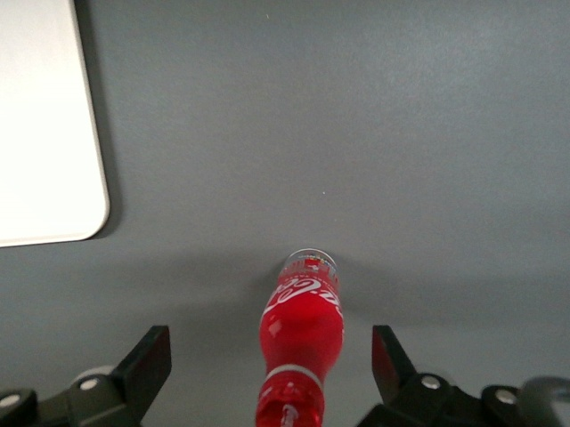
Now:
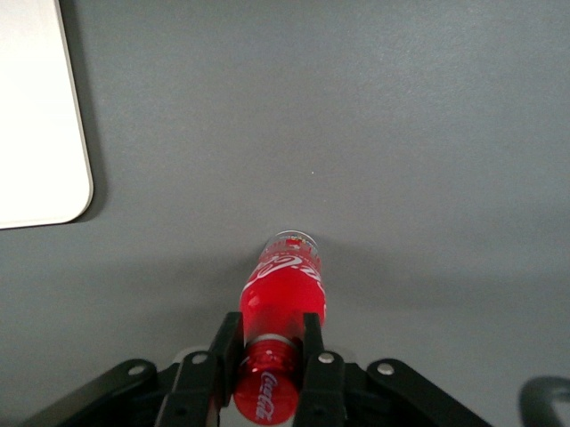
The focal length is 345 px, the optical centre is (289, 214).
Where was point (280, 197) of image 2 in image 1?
[291, 216]
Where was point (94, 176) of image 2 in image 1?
[110, 194]
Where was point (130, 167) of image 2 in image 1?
[145, 186]
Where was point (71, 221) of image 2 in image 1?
[86, 238]
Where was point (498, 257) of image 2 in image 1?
[506, 276]
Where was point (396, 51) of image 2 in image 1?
[407, 74]
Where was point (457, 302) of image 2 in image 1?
[465, 320]
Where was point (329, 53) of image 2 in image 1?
[341, 76]
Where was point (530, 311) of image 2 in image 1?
[538, 330]
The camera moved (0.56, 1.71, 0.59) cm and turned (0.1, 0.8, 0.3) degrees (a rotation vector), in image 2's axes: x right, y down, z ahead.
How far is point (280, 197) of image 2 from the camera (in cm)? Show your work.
Same point in image 1: (291, 216)
Lens distortion: small
Corrected for the turn = (291, 216) rotated by (-0.1, -0.8, -0.3) degrees = (286, 217)
Parallax in y = 217 - 197 = 20 px
Pixels from centre = 217 - 214 = 3 px
Depth = (focal length * move down - pixels from centre * move ahead) / parallax = (345 * 1.71 - 3 * 0.59) / 20 = (589.95 - 1.77) / 20 = 588.18 / 20 = 29.4 cm
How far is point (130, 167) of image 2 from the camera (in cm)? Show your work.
Same point in image 1: (145, 186)
Lens distortion: small
Corrected for the turn = (145, 186) rotated by (-0.1, -0.8, -0.3) degrees = (139, 187)
Parallax in y = 187 - 167 = 20 px
Pixels from centre = 187 - 214 = -27 px
Depth = (focal length * move down - pixels from centre * move ahead) / parallax = (345 * 1.71 - (-27) * 0.59) / 20 = (589.95 - (-15.93)) / 20 = 605.88 / 20 = 30.3 cm
